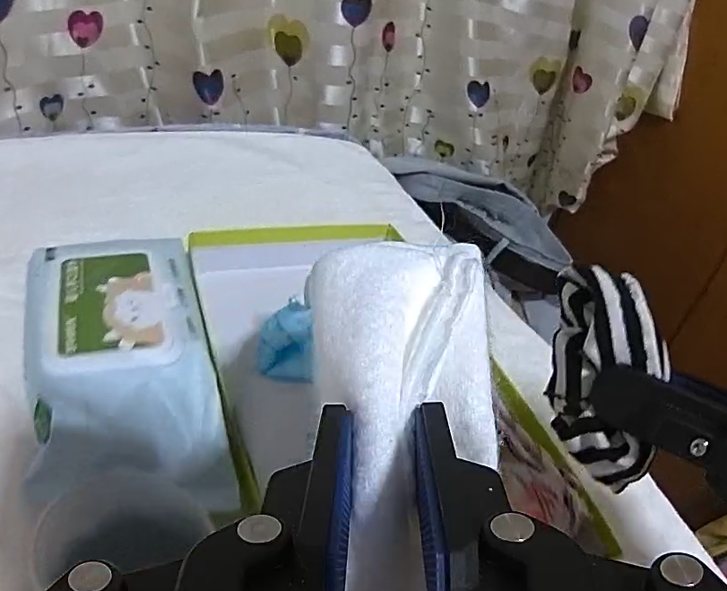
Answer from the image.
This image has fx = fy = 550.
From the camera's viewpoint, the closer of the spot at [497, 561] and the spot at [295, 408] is the spot at [497, 561].
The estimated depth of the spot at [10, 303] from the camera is twelve inches.
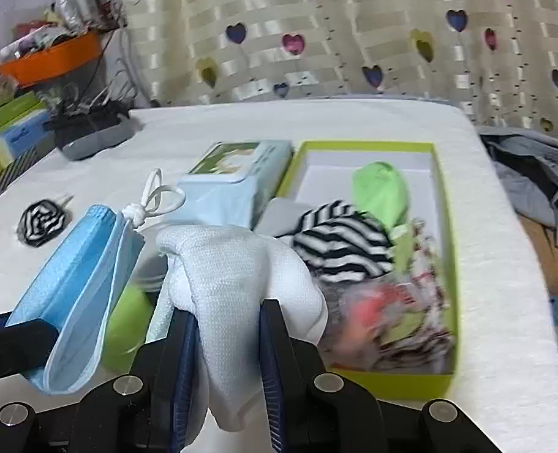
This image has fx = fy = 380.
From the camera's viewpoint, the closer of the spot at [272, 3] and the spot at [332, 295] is the spot at [332, 295].
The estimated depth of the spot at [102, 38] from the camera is thirty-four inches.
